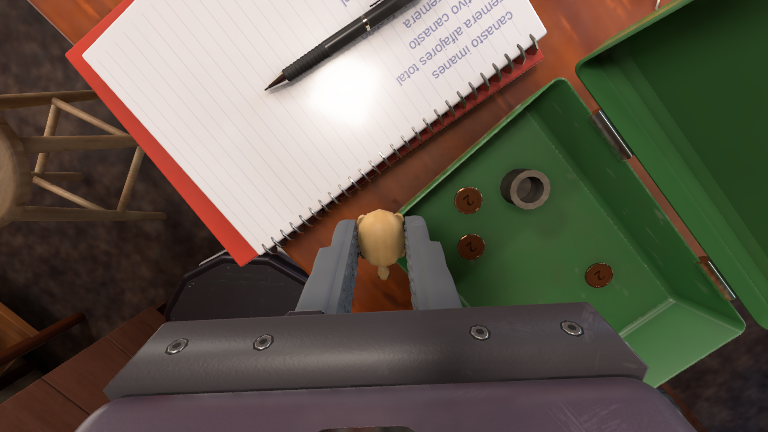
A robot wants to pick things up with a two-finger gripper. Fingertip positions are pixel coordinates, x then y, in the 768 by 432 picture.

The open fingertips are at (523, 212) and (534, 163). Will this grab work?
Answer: Yes

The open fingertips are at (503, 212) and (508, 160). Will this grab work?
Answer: Yes

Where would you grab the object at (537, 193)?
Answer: [[510, 217], [529, 156]]

